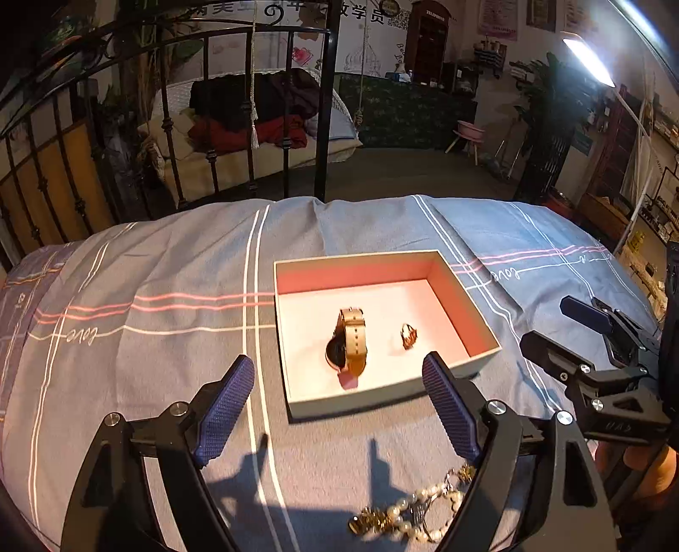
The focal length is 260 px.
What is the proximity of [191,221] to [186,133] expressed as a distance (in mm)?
1117

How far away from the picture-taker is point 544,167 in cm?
183.0

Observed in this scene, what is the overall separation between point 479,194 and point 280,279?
6.925ft

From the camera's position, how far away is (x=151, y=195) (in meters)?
1.192

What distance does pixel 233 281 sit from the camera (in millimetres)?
298

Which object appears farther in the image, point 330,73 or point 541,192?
point 541,192

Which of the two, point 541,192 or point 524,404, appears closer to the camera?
point 524,404

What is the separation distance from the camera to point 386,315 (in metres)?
0.291

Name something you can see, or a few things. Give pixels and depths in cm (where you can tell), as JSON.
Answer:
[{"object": "tan-strapped watch", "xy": [350, 342], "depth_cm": 20.5}, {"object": "small gold ring", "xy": [408, 336]}, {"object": "blue striped bed cover", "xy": [148, 323], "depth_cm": 23.2}, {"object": "open box", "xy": [463, 304], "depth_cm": 26.5}]

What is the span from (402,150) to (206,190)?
6.715ft

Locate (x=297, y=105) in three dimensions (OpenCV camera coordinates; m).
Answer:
(-0.226, -0.984, 1.167)

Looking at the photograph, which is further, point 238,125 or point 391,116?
point 391,116

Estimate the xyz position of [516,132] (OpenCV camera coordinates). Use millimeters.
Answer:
(1946, -1687, 1989)

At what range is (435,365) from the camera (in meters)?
0.100

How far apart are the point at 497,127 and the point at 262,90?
2.646 meters

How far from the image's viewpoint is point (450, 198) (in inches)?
20.26

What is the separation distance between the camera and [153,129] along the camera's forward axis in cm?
89.3

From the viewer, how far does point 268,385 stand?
0.218 m
